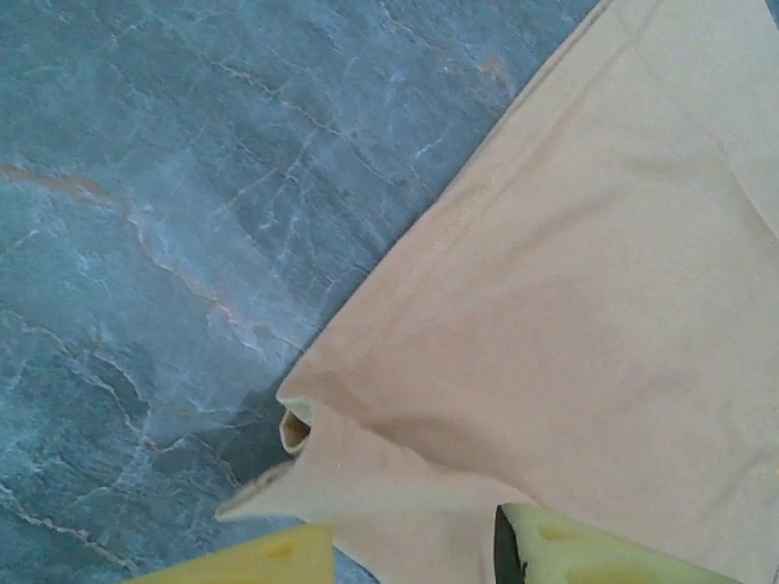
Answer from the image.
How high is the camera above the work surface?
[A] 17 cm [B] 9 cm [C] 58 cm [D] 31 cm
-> A
